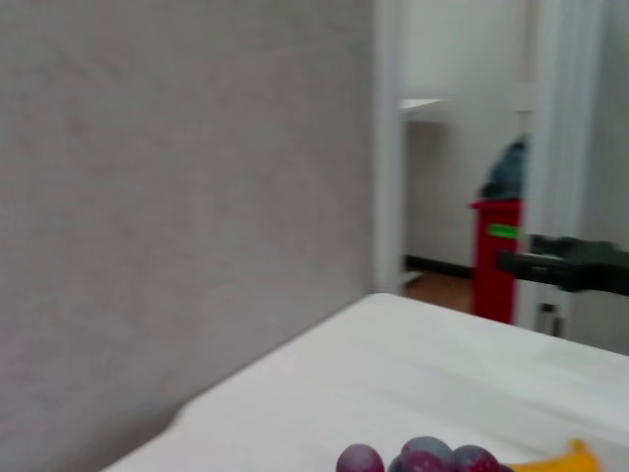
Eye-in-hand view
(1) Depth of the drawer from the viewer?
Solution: can't see any drawer
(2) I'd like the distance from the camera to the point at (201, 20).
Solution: ~615 millimeters
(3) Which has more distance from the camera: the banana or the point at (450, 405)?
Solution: the point at (450, 405)
